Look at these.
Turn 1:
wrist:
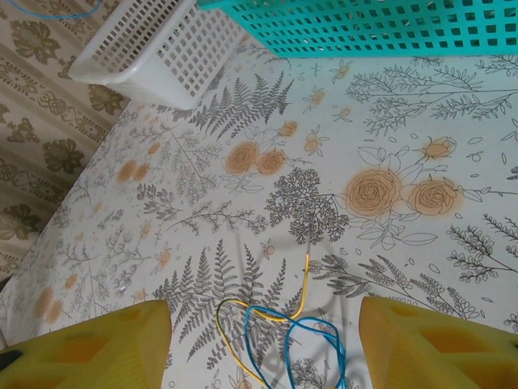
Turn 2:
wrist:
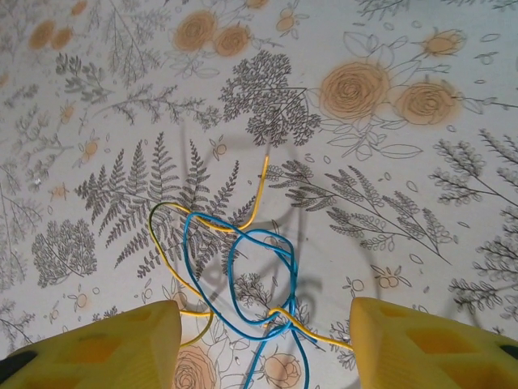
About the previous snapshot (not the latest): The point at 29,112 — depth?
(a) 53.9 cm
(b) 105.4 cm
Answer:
(a)
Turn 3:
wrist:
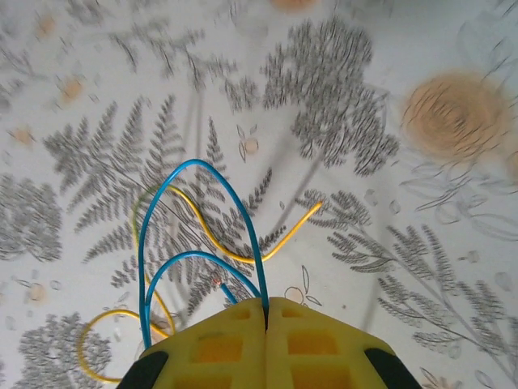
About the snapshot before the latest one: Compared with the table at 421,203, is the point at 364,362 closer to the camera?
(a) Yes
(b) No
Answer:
(a)
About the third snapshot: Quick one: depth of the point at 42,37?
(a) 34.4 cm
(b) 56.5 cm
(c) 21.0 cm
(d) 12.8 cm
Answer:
(c)
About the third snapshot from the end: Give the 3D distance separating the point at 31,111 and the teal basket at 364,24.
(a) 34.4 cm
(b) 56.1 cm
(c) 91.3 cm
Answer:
(b)
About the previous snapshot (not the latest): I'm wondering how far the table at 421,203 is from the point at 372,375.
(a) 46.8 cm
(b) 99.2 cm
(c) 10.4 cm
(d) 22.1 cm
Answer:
(c)
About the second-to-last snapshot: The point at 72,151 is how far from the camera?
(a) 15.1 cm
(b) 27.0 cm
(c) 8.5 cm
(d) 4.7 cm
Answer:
(b)
